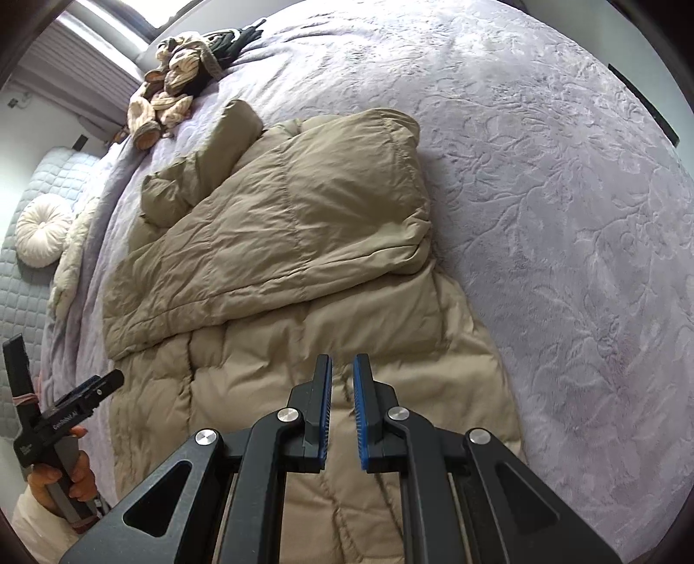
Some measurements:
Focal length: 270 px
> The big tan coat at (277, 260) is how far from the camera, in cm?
Depth: 20.0 cm.
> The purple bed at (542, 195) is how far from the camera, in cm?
Depth: 17.6 cm.
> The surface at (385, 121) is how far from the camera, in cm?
Depth: 20.3 cm.
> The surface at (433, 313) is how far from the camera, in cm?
Depth: 16.5 cm.
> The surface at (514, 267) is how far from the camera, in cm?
Depth: 17.6 cm.
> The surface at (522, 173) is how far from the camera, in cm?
Depth: 18.7 cm.
